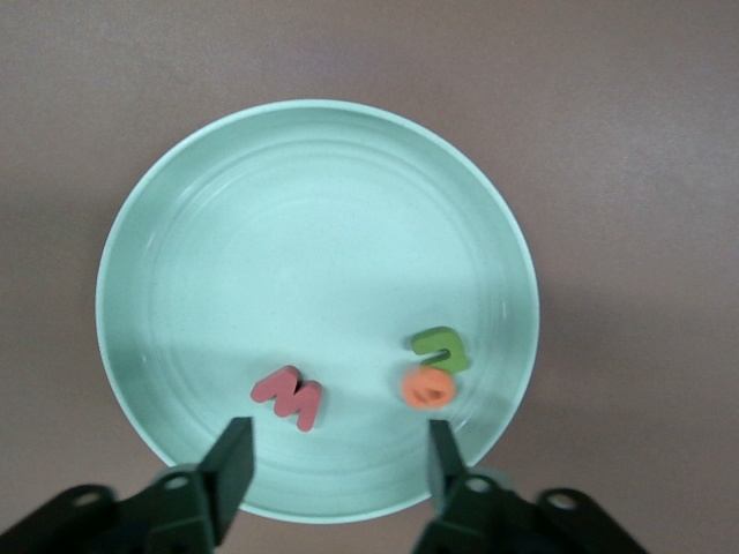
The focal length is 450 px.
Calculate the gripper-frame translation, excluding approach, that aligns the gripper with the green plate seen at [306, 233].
Left by 2.0 cm, up by 7.5 cm.
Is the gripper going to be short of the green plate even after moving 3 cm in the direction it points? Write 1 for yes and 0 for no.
1
